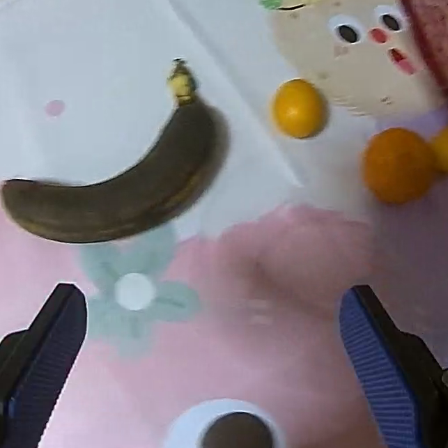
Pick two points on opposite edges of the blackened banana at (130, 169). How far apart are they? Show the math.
Real span ~ 12.2 cm
Opposite edges: (38, 235), (212, 112)
Apparent span = sqrt((212 - 38)**2 + (235 - 112)**2) = 213 px
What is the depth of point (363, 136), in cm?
27.0
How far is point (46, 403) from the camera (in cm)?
8.3
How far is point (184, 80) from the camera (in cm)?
27.1
